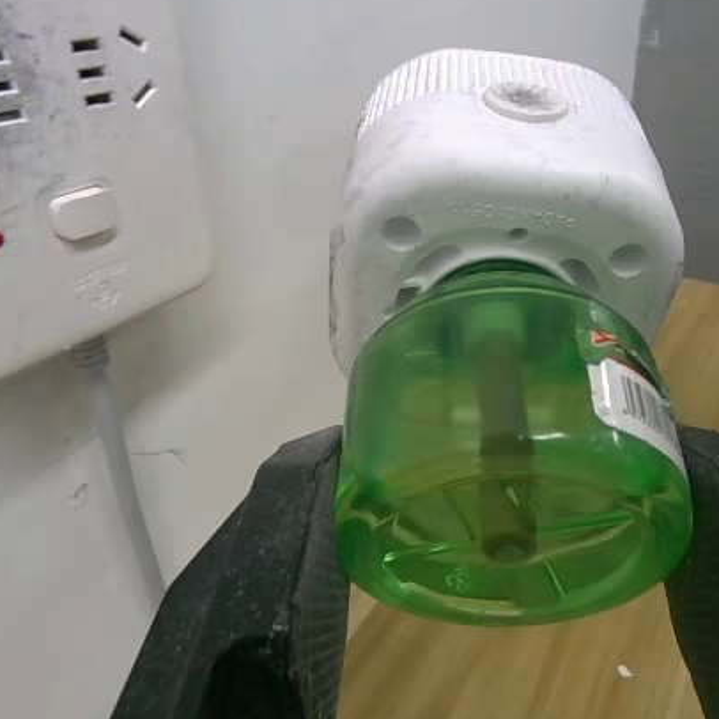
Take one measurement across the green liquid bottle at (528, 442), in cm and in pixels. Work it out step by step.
Actual size ≈ 3.7 cm
Opposite edges: (344, 442), (677, 442)
Size in pixels = 677 - 344 = 333 px
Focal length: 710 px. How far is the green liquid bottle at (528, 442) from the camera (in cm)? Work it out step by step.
Distance from the camera = focal length * actual size / size in pixels = 710 * 3.7 / 333 = 7.9 cm
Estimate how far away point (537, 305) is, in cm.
8.3
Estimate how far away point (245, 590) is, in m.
0.064
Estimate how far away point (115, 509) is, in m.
0.263
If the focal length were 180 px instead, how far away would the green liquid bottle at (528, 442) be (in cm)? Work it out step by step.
Distance from the camera = focal length * actual size / size in pixels = 180 * 3.7 / 333 = 2.0 cm
